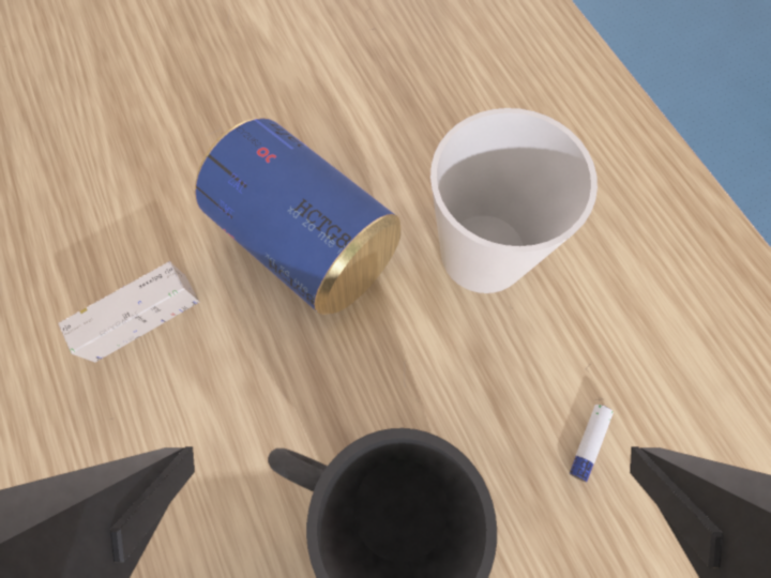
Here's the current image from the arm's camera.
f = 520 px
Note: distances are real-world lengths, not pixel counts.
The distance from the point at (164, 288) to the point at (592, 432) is 26.9 centimeters.
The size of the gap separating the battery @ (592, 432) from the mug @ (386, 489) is 6.7 centimeters.
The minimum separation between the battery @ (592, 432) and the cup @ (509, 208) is 8.7 centimeters.
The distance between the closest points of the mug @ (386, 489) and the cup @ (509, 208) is 9.1 centimeters.
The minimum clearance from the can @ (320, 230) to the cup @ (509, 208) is 2.2 centimeters.
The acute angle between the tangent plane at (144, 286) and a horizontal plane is 0°.
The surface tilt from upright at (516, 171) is 8°.
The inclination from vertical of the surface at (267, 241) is 38°.
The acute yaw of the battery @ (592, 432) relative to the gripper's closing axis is 63°.
